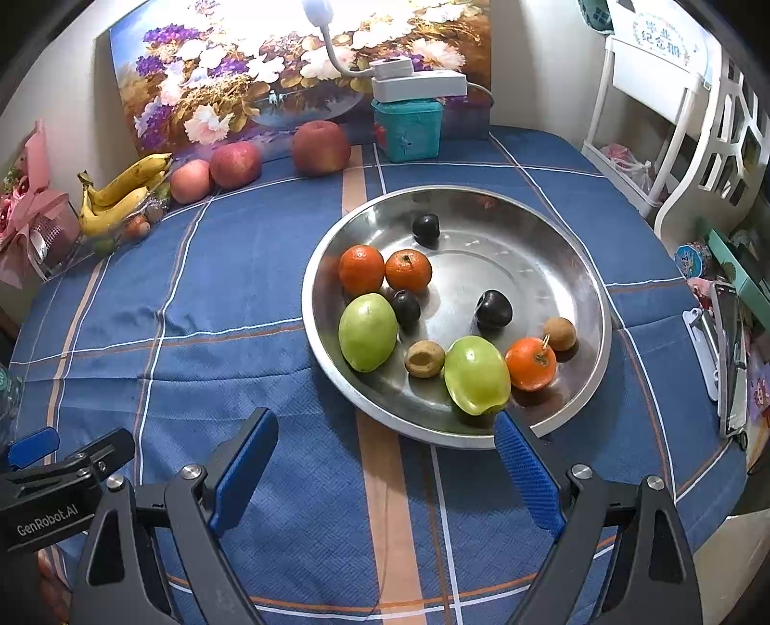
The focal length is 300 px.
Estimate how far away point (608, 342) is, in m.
0.167
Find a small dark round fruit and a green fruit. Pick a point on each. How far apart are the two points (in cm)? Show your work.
Small dark round fruit: pixel (493, 306), depth: about 20.2 cm
Green fruit: pixel (367, 324), depth: about 18.5 cm
Difference across the image: about 9.0 cm
Depth difference = 20.2 - 18.5 = 1.7 cm
Straight-line distance = sqrt(difference across the image^2 + depth difference^2) = sqrt(9.0^2 + 1.7^2) = 9.2 cm
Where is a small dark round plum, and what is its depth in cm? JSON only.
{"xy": [426, 231], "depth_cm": 25.6}
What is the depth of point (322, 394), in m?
0.196
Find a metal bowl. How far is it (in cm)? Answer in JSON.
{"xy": [495, 242], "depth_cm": 26.2}
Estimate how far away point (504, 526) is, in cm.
14.3
